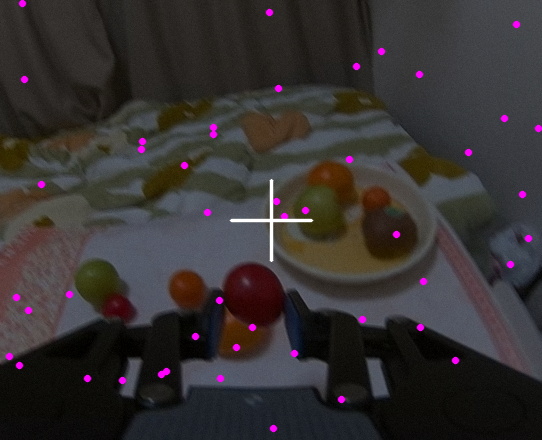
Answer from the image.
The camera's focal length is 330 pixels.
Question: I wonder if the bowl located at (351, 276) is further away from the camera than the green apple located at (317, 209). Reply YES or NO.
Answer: NO

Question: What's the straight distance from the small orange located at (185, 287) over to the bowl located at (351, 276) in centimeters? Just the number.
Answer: 15.7

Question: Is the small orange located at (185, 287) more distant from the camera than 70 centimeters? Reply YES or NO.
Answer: NO

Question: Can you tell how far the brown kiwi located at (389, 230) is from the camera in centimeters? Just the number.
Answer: 32.4

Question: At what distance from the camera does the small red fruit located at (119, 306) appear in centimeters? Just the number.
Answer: 30.3

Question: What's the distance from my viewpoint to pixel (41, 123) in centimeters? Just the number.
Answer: 119.6

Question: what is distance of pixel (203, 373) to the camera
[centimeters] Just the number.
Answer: 26.5

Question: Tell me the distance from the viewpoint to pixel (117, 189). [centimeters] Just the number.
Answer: 82.9

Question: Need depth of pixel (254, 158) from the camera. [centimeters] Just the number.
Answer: 90.5

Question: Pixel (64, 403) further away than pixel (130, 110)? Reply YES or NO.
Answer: NO

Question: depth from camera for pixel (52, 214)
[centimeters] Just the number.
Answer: 74.8

